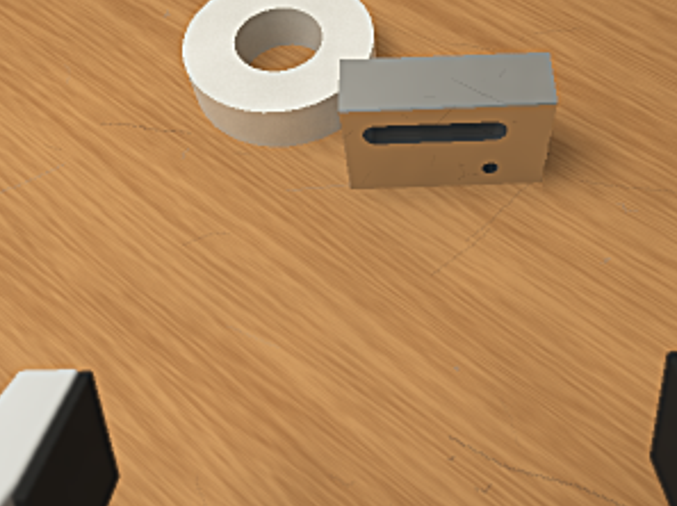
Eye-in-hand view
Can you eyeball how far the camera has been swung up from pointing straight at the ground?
31 deg
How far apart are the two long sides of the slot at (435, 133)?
9 millimetres
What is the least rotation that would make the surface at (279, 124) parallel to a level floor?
89 deg
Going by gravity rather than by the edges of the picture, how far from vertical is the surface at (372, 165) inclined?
0 deg
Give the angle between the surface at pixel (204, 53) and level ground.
0 deg
